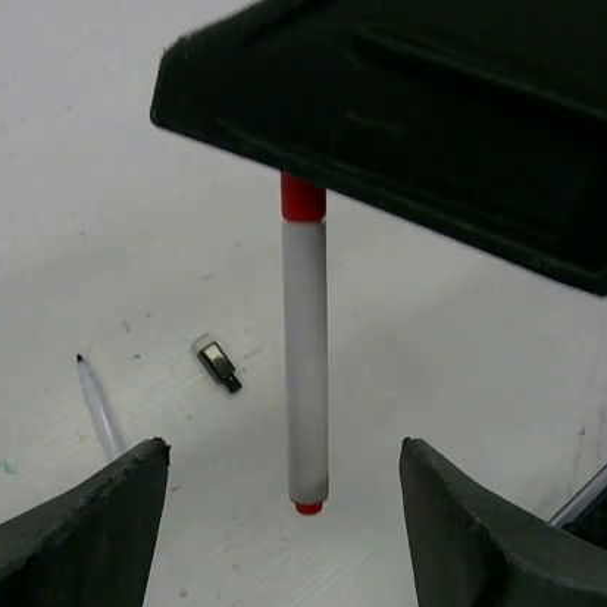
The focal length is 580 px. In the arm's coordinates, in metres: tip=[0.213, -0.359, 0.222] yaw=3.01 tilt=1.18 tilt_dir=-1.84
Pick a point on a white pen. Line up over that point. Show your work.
White pen: pixel (106, 432)
Spot straight below the gripper: (194, 503)
Error right in the image ≈ -0.052 m
Error up in the image ≈ 0.037 m
Image right, in the arm's axes = (cos(yaw), sin(yaw)) = (cos(3.01), sin(3.01)) = (-0.991, 0.131)
Image up, in the arm's axes = (-sin(yaw), cos(yaw)) = (-0.131, -0.991)
Move = error right × image right + error up × image up = -0.052 × (-0.991, 0.131) + 0.037 × (-0.131, -0.991) = (0.047, -0.043) m
New position = tip + move = (0.213, -0.359) + (0.047, -0.043) = (0.260, -0.402) m
Length of the move = √(0.047² + (-0.043)²) = 0.064 m
Already lined up (within 0.02 m)? 0.064 ≥ 0.02, so no
